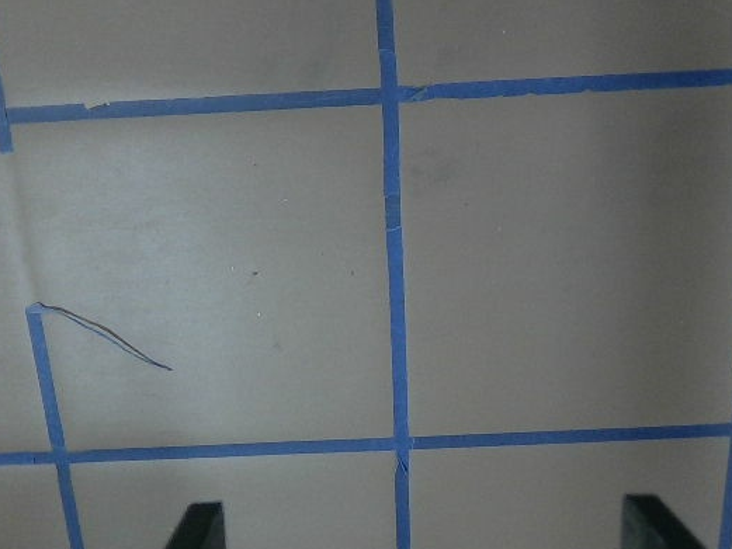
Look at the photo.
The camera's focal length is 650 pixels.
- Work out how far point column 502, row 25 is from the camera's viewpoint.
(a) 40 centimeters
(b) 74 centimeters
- a
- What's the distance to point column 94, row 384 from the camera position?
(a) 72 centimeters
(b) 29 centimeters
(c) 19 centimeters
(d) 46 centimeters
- d
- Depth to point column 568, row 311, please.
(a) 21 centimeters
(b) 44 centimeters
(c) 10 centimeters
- b
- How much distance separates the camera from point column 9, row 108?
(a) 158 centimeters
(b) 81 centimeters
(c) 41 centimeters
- c
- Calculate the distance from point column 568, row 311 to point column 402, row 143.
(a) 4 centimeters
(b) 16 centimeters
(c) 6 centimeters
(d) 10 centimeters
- b
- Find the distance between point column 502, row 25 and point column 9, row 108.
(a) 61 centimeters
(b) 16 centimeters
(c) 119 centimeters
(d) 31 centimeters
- d
